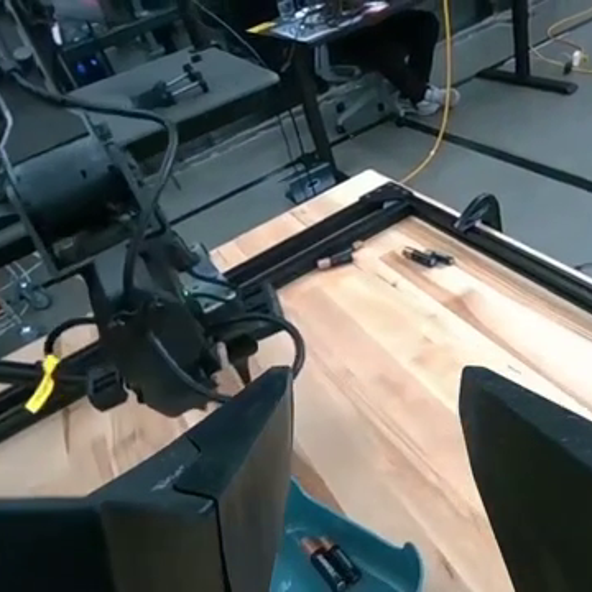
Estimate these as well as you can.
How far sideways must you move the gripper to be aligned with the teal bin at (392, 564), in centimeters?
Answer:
3.0 to the right
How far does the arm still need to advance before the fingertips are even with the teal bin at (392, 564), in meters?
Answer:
0.199
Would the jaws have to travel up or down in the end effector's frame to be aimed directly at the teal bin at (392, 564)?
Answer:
down
